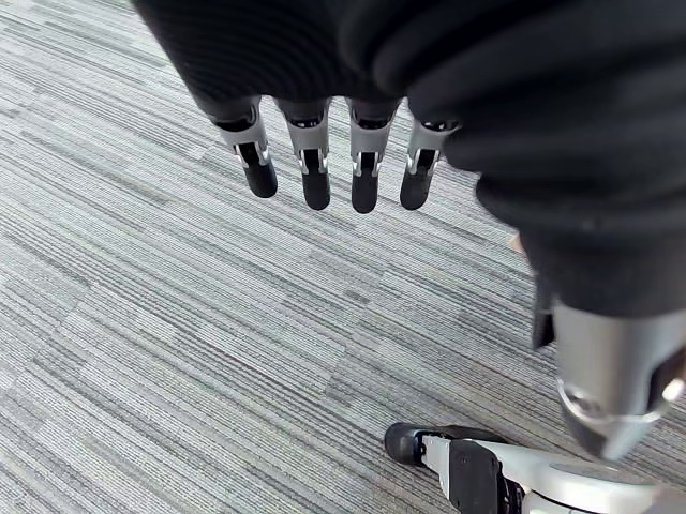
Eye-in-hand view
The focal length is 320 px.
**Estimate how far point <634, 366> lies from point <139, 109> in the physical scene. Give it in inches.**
~38 inches

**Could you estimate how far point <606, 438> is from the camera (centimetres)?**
~9 centimetres

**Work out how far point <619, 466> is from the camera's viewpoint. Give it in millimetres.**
~494 millimetres

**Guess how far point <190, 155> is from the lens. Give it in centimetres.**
~71 centimetres

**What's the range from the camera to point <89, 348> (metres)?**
~0.54 metres

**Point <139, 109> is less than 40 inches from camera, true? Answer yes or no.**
yes

